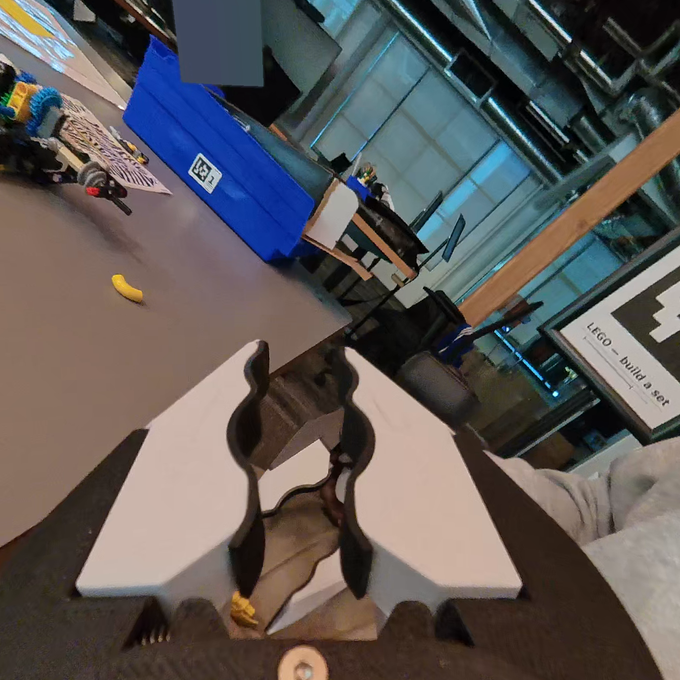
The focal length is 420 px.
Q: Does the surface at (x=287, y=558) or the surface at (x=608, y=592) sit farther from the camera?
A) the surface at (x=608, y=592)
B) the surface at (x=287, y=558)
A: B
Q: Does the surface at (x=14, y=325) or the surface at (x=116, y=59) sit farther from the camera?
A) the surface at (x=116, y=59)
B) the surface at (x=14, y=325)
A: A
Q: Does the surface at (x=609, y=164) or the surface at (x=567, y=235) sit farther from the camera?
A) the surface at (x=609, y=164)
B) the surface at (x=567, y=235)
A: A
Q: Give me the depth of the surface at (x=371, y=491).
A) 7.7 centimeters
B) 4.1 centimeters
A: A
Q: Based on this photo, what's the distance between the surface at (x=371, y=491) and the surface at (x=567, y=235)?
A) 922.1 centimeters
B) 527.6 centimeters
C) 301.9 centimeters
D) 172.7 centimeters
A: C
